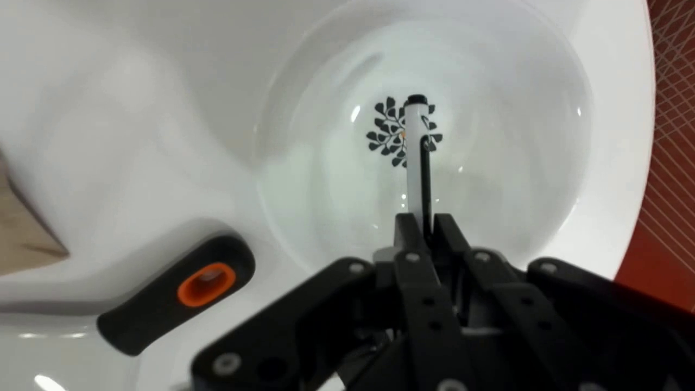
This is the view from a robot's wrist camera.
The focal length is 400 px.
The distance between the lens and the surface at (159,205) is 237 mm.
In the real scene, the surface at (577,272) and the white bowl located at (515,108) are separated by 127 mm, point to point.
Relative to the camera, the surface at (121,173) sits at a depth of 228 mm.
